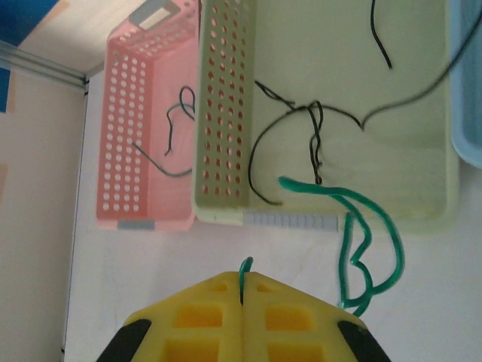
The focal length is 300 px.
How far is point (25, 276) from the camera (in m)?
0.657
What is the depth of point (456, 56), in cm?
15.9
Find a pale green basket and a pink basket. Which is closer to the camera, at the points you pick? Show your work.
Pale green basket: at (312, 49), depth ≈ 30.9 cm
Pink basket: at (151, 59), depth ≈ 49.2 cm
Comparison: 30.9 < 49.2
Answer: pale green basket
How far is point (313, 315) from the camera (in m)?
0.067
